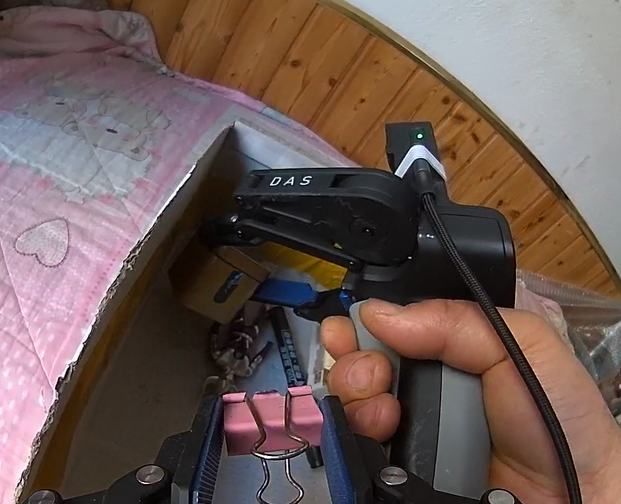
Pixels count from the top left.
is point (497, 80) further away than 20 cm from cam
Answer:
yes
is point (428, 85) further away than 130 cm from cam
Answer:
no
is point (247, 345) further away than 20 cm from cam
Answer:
yes
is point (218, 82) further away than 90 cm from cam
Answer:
no
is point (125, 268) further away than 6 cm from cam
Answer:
yes
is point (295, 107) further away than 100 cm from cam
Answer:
no
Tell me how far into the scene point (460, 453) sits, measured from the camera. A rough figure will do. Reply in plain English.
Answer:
Its depth is about 10 cm.
